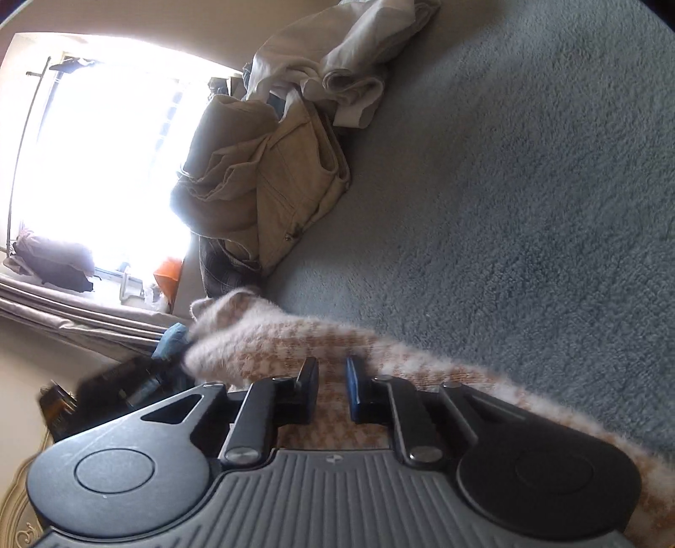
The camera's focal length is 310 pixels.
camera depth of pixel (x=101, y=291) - 1765mm
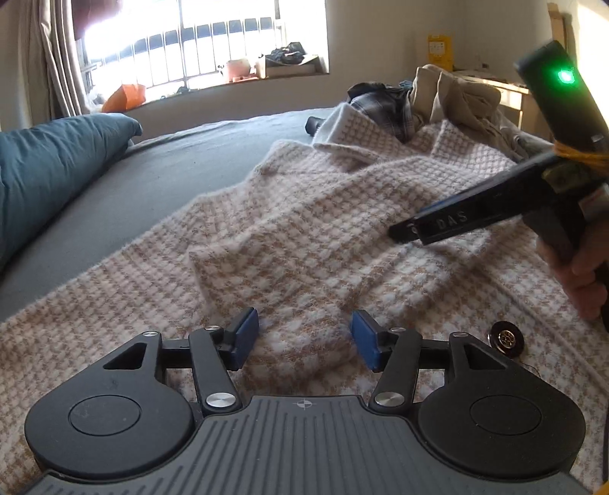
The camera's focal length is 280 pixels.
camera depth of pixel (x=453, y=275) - 174mm
